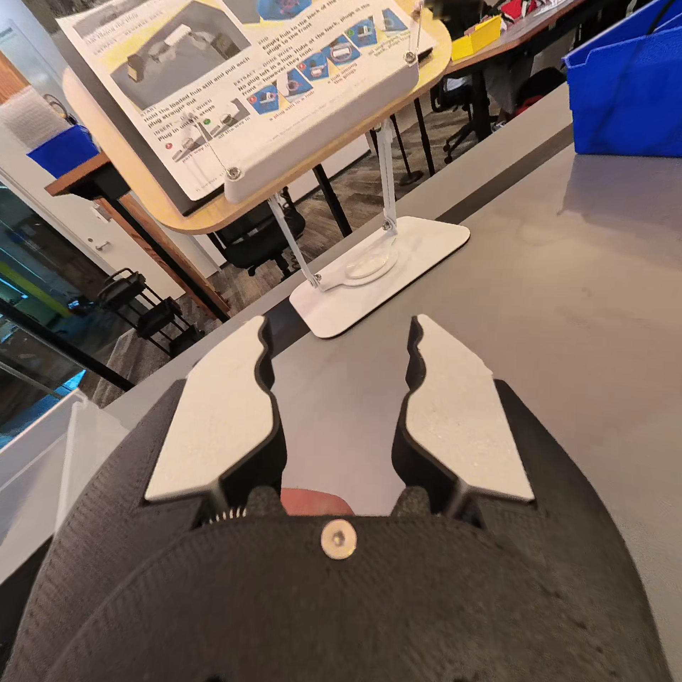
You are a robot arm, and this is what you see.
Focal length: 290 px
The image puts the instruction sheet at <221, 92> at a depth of 26.8 cm.
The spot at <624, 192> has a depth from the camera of 27.6 cm.
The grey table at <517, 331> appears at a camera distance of 22.5 cm.
